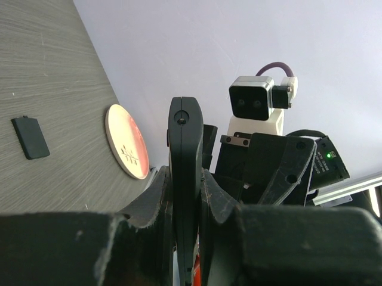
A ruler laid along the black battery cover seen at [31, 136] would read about 5.9 centimetres.
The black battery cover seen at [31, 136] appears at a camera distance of 31.0 centimetres.
